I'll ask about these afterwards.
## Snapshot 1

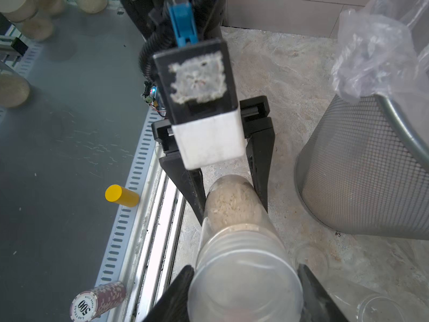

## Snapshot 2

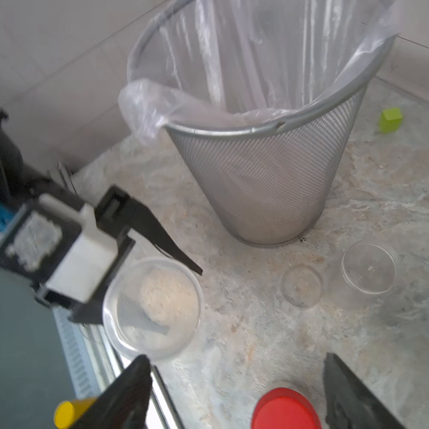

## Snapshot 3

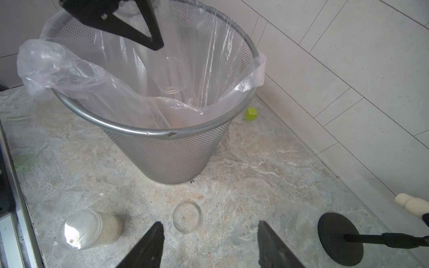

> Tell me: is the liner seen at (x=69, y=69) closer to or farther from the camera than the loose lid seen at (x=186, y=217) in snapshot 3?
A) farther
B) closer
B) closer
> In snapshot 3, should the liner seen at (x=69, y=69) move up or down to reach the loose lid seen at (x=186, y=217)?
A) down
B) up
A) down
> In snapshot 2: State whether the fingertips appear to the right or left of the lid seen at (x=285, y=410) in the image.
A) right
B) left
B) left
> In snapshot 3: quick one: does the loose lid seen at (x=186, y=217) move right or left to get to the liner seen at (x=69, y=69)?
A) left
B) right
A) left
